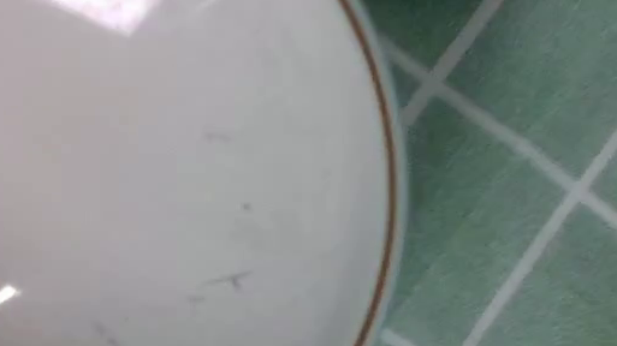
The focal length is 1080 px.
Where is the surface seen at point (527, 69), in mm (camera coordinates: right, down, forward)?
(44, -21, 219)

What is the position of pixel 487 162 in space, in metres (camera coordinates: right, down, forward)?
(0.036, -0.002, 0.219)

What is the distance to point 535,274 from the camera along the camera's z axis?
219 millimetres

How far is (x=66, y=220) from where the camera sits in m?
0.219

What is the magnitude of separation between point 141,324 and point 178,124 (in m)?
0.041

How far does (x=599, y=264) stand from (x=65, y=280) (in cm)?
10.7

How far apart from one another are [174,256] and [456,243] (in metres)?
0.056

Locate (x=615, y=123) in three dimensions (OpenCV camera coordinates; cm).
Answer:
(6.3, -1.0, 21.9)

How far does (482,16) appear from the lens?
220 mm

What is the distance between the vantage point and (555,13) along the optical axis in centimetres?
22.0

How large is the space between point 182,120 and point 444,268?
6.0cm

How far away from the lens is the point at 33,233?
0.719 feet

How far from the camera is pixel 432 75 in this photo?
0.721 ft

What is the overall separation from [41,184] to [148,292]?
0.097 feet

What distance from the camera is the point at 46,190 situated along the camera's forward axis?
219 mm

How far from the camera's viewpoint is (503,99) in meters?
0.219

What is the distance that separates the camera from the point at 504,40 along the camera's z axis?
22.0 centimetres
